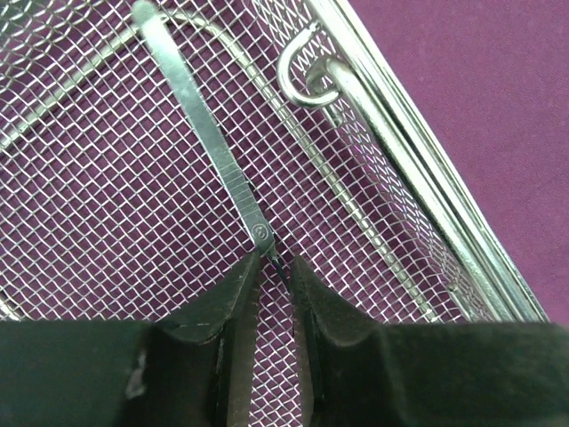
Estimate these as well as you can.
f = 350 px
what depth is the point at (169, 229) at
~14.9 cm
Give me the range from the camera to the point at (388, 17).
~13.6 cm
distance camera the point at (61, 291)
~15.4 cm
